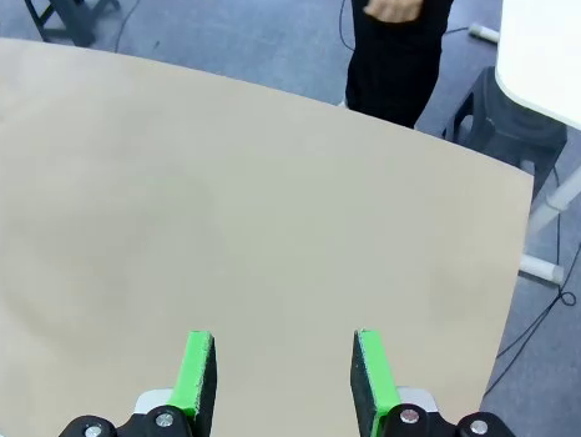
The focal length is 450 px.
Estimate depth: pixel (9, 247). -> 0.570 m
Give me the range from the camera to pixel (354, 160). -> 0.587 m
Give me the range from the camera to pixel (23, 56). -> 0.716 m
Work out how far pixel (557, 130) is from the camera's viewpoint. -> 1.117 m
